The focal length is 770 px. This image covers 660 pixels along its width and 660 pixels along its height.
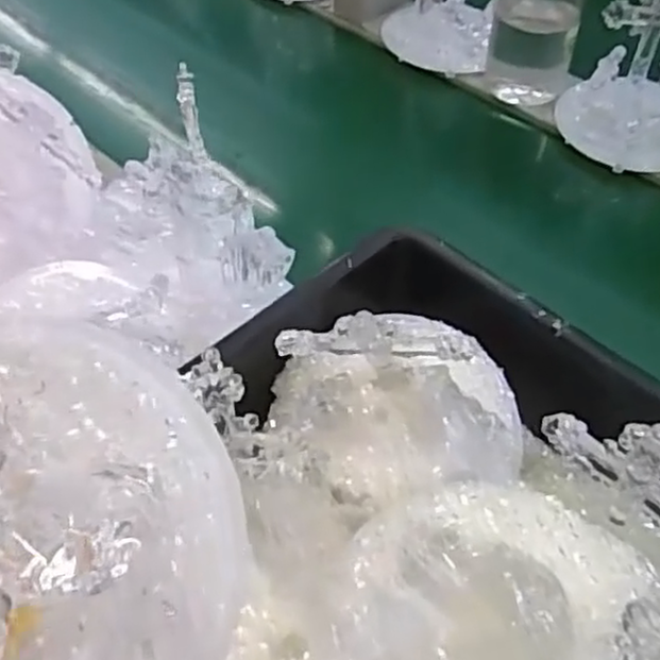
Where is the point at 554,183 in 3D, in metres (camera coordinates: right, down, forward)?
(0.208, -0.136, 0.703)

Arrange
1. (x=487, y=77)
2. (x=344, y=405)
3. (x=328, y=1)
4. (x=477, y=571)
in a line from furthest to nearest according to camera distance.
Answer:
(x=328, y=1), (x=487, y=77), (x=344, y=405), (x=477, y=571)

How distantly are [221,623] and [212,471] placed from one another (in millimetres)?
41

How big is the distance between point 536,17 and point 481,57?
64mm

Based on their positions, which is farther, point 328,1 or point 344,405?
point 328,1

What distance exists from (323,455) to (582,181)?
0.428 meters

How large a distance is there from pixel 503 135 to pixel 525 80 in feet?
0.180

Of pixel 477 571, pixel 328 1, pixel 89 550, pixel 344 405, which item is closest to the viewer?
pixel 89 550

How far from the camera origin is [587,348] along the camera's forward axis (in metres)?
0.381

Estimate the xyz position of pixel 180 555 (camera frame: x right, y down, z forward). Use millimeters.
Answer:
(-41, 61, 213)

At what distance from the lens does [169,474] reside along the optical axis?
0.214m

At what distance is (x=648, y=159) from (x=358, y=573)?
0.456 meters

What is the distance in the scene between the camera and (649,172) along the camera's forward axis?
2.016 feet

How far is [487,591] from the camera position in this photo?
29.4 cm

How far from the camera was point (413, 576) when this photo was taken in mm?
303

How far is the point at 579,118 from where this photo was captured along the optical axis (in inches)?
25.75

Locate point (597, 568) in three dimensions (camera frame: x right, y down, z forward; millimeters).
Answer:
(100, 89, 289)

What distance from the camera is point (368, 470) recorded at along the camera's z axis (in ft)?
1.252

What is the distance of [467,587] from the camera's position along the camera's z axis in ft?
0.973

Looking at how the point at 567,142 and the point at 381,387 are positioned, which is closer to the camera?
the point at 381,387

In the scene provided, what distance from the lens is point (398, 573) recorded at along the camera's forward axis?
0.305 meters

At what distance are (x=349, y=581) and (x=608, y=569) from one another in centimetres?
9.9

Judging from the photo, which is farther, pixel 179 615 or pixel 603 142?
pixel 603 142
